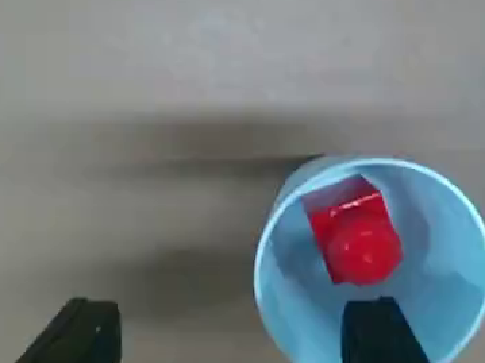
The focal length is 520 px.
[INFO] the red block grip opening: 0.030 m
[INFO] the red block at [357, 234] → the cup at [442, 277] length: 0.034 m
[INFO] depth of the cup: 0.190 m
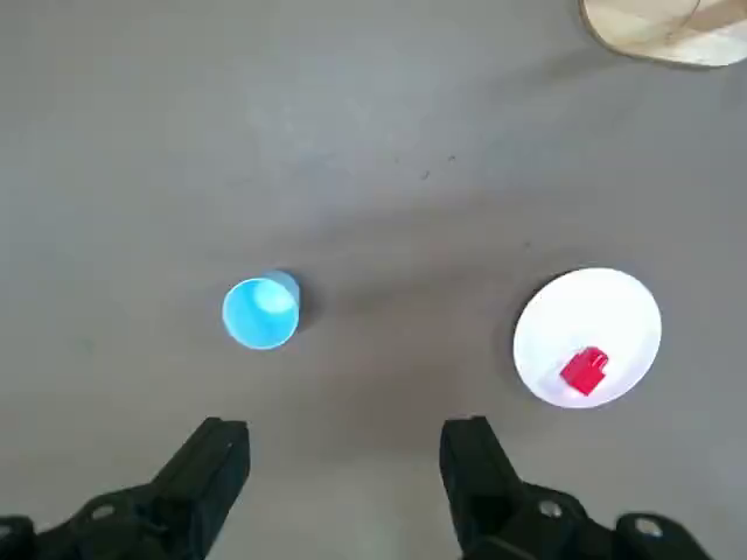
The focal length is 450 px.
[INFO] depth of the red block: 0.557 m
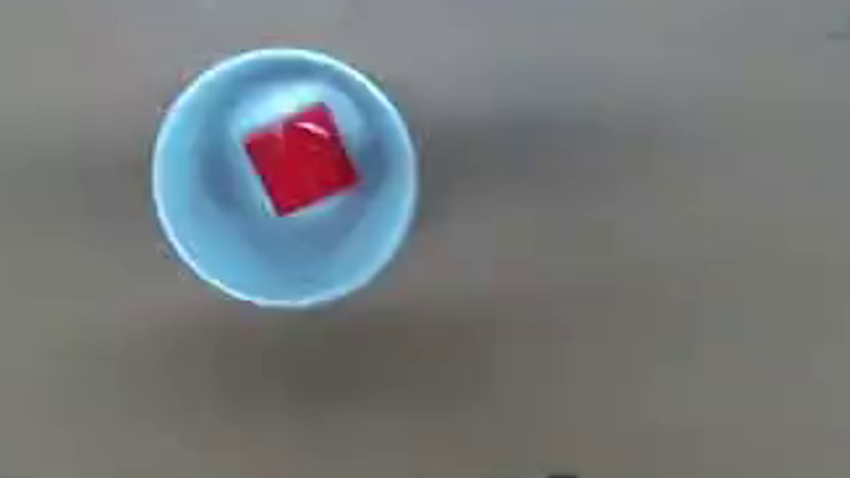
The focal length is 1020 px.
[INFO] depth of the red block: 0.337 m
